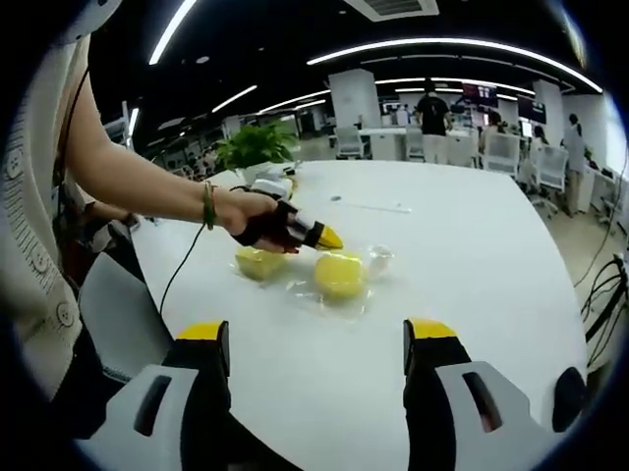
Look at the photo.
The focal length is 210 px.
Give the depth of pixel (210, 146) relative to the camera. [inches] -> About 186.3 inches.
Can you tell how far pixel (246, 353) is from the camera (inches)? -> About 9.9 inches.
please estimate depth for pixel (386, 123)
[inches] -> About 188.1 inches.
Range to pixel (189, 316) (inches)? -> About 12.9 inches.
Taking depth into account, what's the distance between pixel (450, 290) and pixel (246, 353) (inches)? -> About 13.0 inches.
